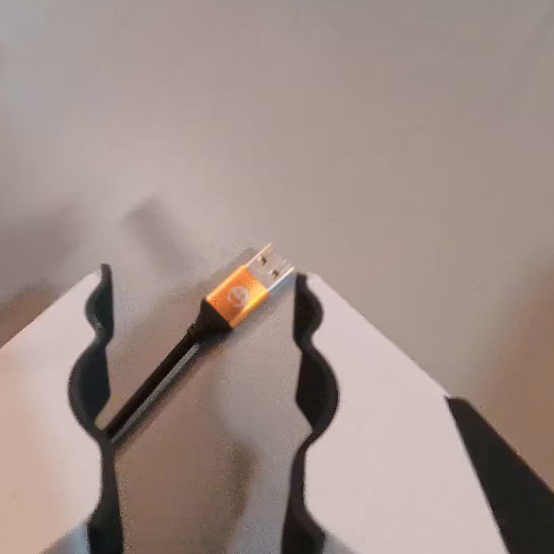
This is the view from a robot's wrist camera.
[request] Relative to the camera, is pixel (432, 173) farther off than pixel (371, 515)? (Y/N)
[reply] Y
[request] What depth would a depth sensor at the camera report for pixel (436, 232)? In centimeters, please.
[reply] 19.1 cm
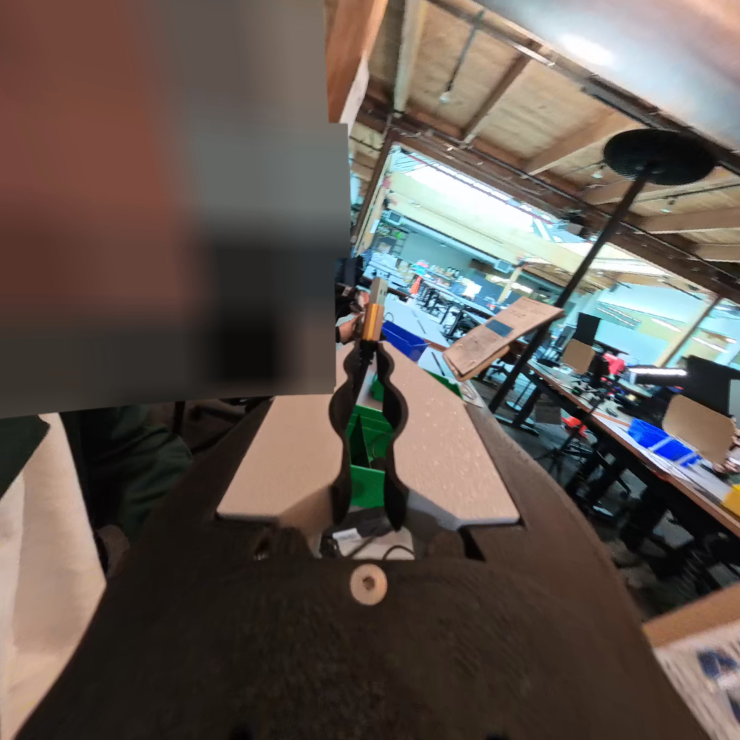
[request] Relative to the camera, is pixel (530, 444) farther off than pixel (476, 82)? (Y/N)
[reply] N
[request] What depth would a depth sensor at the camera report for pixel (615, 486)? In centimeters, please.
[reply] 298.1 cm
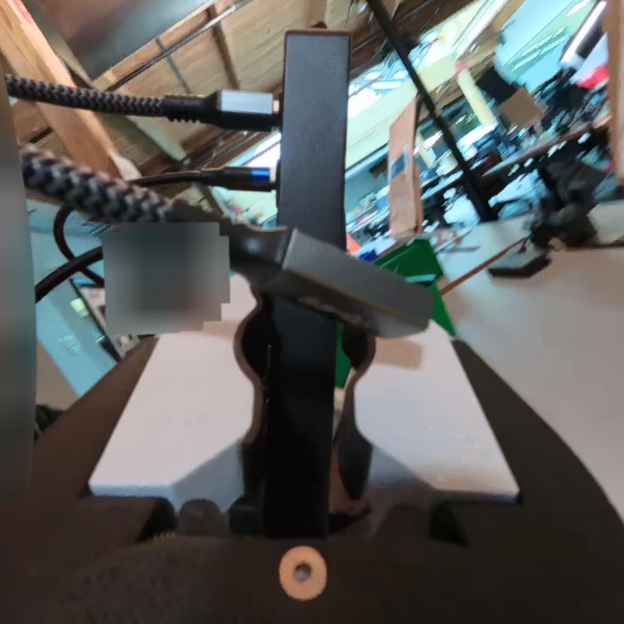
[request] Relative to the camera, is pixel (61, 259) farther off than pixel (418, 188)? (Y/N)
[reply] Y
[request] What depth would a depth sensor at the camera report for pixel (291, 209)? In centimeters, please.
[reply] 11.9 cm
